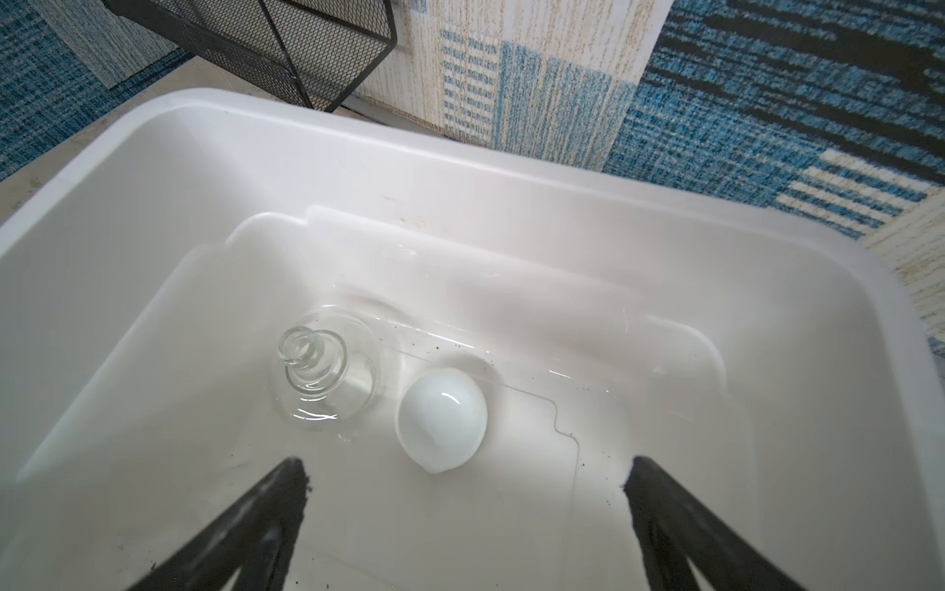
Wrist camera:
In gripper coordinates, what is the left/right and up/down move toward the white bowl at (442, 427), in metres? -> left 0.017 / down 0.110
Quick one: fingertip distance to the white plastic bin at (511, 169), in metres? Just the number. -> 0.112
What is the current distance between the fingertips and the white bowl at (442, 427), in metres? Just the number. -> 0.162
